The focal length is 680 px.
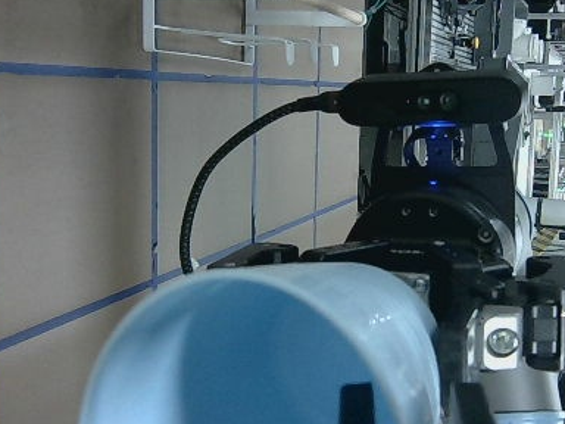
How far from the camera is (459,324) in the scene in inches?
7.57

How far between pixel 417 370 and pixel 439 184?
170 mm

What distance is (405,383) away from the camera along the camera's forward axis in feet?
0.46

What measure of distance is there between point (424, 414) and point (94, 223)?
24.44 inches

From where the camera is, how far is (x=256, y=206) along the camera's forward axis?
103.8cm

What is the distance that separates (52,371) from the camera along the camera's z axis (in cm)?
69.1

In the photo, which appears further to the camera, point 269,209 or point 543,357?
point 269,209

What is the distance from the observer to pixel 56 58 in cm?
65.0

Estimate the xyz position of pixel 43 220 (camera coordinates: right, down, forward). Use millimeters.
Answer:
(-218, 7, 658)

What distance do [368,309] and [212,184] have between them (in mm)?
778

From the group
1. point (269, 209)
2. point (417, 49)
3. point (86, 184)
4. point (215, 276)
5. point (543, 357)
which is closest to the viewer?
point (215, 276)

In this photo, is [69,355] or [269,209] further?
[269,209]

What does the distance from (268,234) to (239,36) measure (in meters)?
0.32

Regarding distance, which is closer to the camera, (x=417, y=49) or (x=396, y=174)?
(x=396, y=174)

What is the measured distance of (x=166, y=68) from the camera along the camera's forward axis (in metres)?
0.80

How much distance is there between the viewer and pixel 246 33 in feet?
3.14

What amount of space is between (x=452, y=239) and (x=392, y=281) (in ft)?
0.35

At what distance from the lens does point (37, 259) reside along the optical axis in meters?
0.66

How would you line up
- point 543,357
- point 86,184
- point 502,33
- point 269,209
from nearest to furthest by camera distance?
1. point 543,357
2. point 86,184
3. point 269,209
4. point 502,33

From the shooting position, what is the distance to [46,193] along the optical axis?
0.66 m

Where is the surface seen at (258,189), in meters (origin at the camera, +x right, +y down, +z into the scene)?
(-0.036, -0.035, 1.036)

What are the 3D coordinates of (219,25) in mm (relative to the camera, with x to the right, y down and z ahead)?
(-81, -242, 891)

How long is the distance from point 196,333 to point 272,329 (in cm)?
2.7
